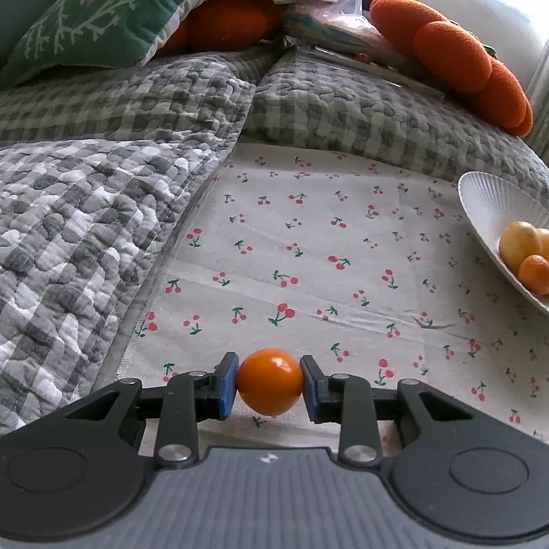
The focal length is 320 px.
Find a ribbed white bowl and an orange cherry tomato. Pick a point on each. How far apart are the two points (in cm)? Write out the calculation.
Ribbed white bowl: pixel (492, 202), depth ≈ 28.8 cm
Orange cherry tomato: pixel (269, 380), depth ≈ 12.7 cm
Offset in the image plane ≈ 29.4 cm
Depth offset = 28.8 − 12.7 = 16.1 cm
Straight-line distance = √(offset in the image plane² + depth offset²) = √(29.4² + 16.1²) = 33.5 cm
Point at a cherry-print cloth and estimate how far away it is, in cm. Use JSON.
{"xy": [356, 264], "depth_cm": 23.9}
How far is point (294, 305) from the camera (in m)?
0.210
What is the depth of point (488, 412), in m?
0.173
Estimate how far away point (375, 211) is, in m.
0.281
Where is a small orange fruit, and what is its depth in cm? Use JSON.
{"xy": [534, 273], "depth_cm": 19.9}
